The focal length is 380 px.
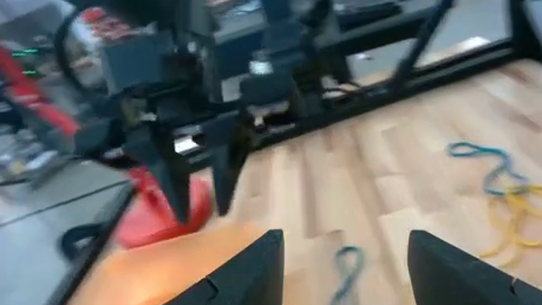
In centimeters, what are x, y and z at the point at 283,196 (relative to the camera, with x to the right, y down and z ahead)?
(1.9, 6.1, 52.3)

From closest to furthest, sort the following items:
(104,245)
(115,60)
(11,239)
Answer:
(115,60)
(104,245)
(11,239)

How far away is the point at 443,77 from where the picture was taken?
2.039 feet

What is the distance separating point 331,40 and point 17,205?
3856 millimetres

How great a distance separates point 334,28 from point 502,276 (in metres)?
0.923

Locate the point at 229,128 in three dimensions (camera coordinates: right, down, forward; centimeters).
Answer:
(-3.0, -1.8, 29.9)

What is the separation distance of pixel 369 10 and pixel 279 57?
0.399 metres

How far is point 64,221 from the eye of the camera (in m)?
3.044

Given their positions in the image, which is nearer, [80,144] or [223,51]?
[80,144]

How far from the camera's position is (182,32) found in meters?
0.327

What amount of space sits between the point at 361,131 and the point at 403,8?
429 mm

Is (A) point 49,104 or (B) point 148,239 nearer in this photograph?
(B) point 148,239

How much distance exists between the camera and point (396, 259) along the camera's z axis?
34.8 centimetres

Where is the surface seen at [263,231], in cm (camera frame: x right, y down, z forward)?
(-0.8, 9.7, 47.2)

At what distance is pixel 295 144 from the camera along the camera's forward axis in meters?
0.649

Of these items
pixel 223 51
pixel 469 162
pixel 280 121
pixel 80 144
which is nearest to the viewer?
pixel 80 144

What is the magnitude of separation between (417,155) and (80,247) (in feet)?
1.681

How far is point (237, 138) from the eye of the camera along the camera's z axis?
311 mm

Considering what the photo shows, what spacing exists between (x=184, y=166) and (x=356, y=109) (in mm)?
387

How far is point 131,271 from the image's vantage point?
1.400ft

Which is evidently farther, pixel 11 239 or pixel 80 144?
pixel 11 239

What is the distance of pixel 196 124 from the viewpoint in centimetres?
31.4

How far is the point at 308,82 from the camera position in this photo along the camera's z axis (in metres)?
0.642
